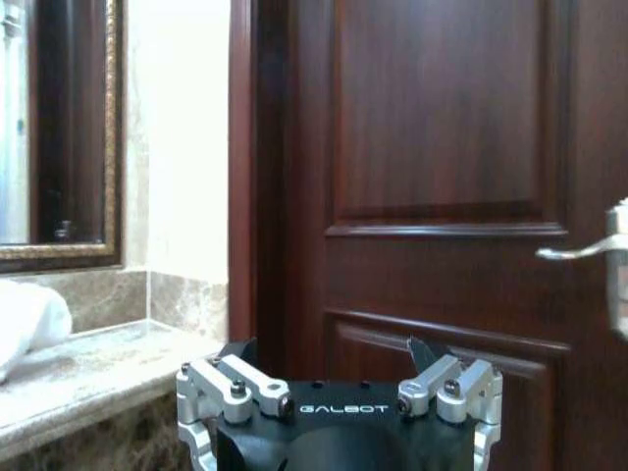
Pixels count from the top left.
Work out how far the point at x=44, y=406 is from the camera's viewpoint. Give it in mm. That's 495 mm.
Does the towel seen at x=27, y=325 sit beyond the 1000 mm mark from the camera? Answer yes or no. No.
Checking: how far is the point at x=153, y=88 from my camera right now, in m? It's about 0.981 m away.
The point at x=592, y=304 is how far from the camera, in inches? Depth: 18.3 in.
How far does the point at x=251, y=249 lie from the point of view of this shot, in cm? About 71.6 cm from the camera.
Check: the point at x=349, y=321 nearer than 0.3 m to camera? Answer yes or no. No.
